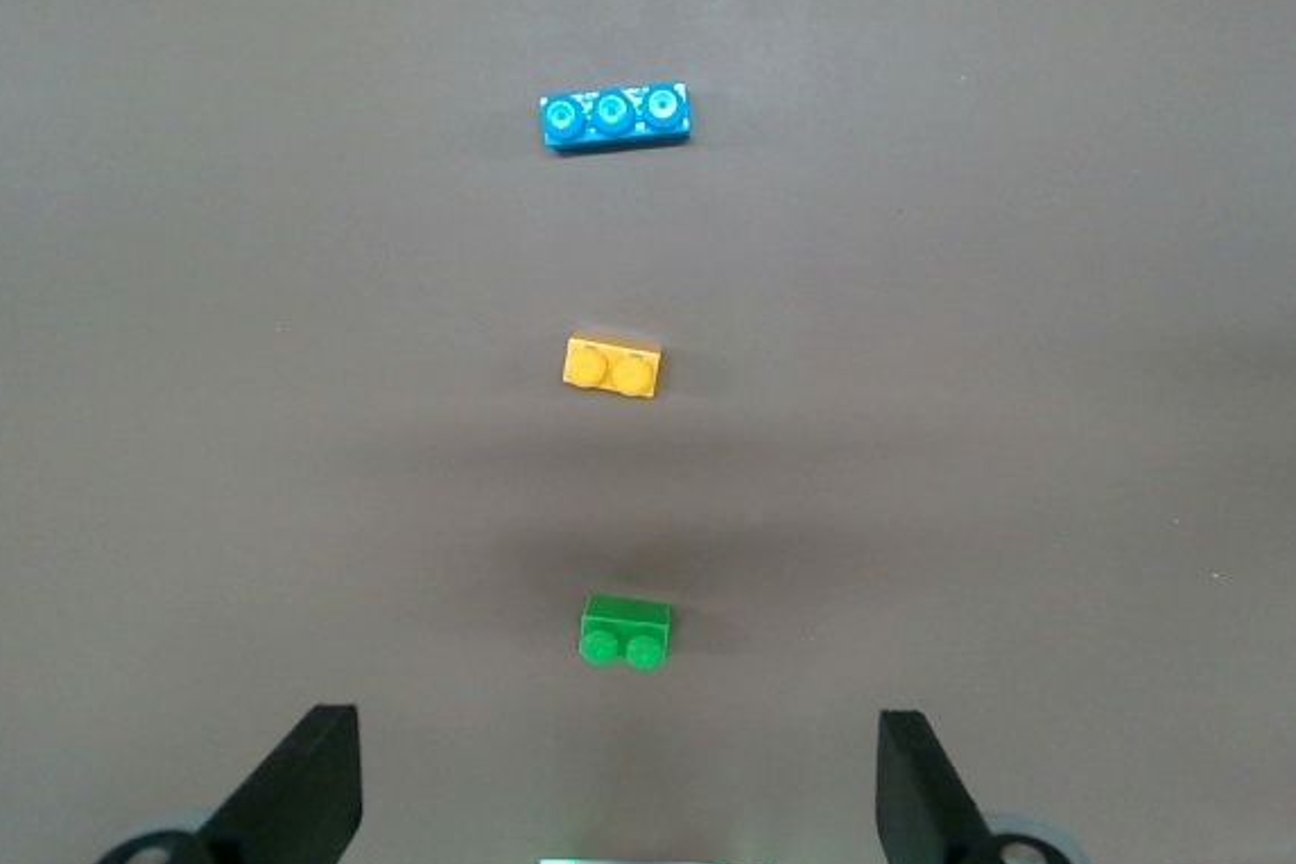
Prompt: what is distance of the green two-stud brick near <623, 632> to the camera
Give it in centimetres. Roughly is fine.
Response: 63 centimetres

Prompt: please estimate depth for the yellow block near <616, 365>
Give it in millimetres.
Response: 593 millimetres

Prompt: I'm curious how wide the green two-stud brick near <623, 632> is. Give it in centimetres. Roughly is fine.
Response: 6 centimetres

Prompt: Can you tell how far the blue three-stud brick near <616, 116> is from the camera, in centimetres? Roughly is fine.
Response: 55 centimetres

